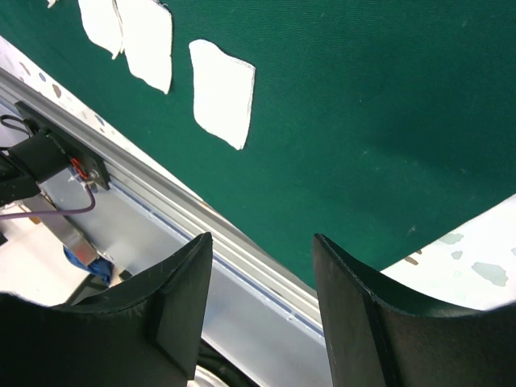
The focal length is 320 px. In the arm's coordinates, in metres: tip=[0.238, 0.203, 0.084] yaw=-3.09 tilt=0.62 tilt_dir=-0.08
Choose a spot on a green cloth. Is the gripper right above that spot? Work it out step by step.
Green cloth: pixel (380, 144)
Where the gripper would land: (333, 155)
Gap right in the image ~ 0.025 m
Gap up in the image ~ 0.019 m
Image right, in the arm's axes = (cos(yaw), sin(yaw)) = (cos(-3.09), sin(-3.09)) = (-0.999, -0.052)
Image up, in the arm's axes = (-sin(yaw), cos(yaw)) = (0.052, -0.999)
Move = gap right * image right + gap up * image up = 0.025 * (-0.999, -0.052) + 0.019 * (0.052, -0.999) = (-0.024, -0.020) m
New position = tip + move = (0.238, 0.203) + (-0.024, -0.020) = (0.214, 0.183) m
Distance to move = sqrt((-0.024)**2 + (-0.020)**2) = 0.031 m
Lined up (within 0.02 m)? 0.031 >= 0.02, so no
